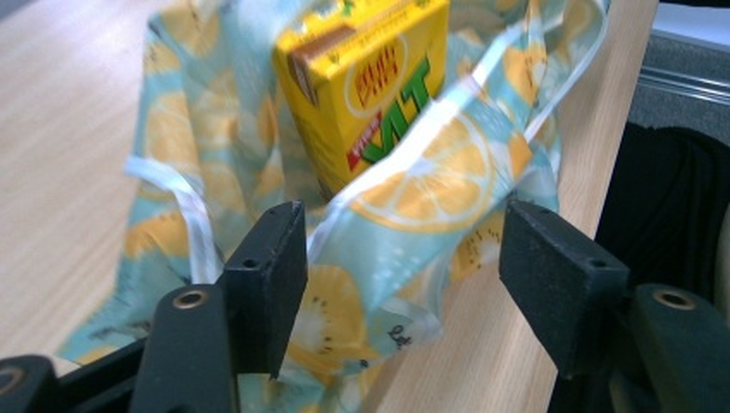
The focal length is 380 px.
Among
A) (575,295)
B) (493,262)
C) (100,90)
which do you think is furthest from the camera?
(100,90)

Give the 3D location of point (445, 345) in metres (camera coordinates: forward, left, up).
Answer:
(0.180, -0.038, -0.067)

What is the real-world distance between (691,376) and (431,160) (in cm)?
10.0

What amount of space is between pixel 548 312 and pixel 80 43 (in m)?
0.465

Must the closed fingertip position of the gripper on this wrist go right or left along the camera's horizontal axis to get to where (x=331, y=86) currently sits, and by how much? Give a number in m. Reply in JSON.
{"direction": "left", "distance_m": 0.022}

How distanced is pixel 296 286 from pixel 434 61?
0.122 meters

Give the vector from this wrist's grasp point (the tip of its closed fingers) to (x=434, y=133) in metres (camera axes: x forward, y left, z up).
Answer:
(0.030, -0.017, 0.036)

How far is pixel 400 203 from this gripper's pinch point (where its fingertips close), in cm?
2.1

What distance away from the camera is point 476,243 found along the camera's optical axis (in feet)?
0.613

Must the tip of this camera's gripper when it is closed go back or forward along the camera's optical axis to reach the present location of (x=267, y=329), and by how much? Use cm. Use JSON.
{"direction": "back", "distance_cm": 4.0}

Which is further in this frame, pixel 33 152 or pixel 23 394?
pixel 33 152

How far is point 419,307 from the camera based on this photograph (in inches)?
5.40

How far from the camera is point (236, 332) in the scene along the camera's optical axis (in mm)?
73

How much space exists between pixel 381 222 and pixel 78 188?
0.808 feet

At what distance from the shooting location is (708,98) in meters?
1.005

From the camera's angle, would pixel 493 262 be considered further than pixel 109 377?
Yes

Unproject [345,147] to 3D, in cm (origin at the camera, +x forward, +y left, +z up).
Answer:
(15.7, 0.8, 2.5)

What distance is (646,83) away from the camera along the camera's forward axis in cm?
105.8

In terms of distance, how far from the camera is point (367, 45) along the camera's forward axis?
0.450ft

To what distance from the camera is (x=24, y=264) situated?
0.231 meters

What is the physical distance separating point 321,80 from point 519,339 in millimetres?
147

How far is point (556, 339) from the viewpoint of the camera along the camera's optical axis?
3.06 inches

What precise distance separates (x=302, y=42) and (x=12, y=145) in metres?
0.296

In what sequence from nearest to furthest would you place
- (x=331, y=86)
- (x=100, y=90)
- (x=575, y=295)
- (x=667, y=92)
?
1. (x=575, y=295)
2. (x=331, y=86)
3. (x=100, y=90)
4. (x=667, y=92)

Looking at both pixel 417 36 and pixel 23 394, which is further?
pixel 417 36

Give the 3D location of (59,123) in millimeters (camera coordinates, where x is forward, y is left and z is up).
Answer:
(302, 249, 68)

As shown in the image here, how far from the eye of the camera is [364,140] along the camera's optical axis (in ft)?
0.534
